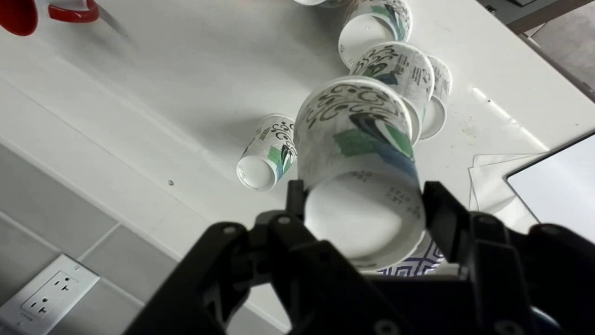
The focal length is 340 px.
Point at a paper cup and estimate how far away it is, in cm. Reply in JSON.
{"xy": [269, 156], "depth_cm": 46.6}
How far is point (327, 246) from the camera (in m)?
0.10
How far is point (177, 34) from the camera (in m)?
0.52
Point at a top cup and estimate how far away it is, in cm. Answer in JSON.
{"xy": [379, 19], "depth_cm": 34.5}
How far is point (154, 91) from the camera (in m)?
0.59
